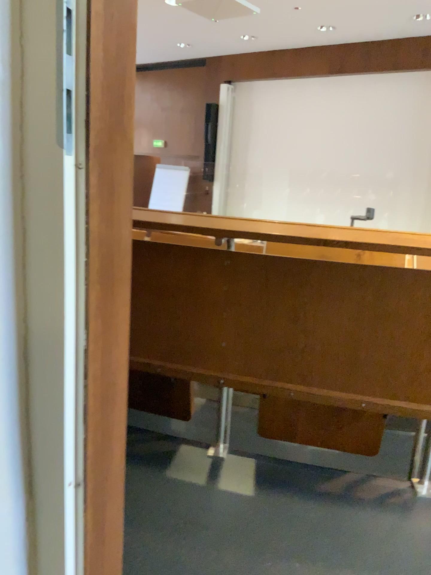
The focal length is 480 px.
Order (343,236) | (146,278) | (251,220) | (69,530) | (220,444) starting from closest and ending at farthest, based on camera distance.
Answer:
(69,530), (343,236), (251,220), (146,278), (220,444)

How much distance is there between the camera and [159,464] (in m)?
1.50

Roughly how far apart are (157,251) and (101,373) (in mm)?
886

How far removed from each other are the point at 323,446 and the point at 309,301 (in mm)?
609

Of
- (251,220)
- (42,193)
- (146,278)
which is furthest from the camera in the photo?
(146,278)

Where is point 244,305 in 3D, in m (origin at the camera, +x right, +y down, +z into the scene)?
(0.09, 0.07, 1.45)

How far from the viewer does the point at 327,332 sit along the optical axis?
141 centimetres

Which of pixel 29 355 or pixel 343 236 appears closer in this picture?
pixel 29 355

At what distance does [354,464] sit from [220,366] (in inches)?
34.2

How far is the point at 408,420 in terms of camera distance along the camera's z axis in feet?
7.02

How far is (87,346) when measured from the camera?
574mm

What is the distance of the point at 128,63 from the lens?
57 centimetres

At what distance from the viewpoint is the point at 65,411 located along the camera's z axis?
1.84 feet

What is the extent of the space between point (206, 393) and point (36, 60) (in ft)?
5.33

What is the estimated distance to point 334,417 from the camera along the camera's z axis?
1.59m

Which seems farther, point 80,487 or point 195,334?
point 195,334

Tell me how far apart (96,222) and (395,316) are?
41.4 inches

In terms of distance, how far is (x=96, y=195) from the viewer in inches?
21.3

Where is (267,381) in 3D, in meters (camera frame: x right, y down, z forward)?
(0.16, 0.31, 1.50)

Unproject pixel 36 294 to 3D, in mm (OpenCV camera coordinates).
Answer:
(-199, 15, 533)

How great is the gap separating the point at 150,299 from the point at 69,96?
1.07m

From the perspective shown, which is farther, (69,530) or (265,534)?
(265,534)

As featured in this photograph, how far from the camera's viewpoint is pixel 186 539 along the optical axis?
120 centimetres
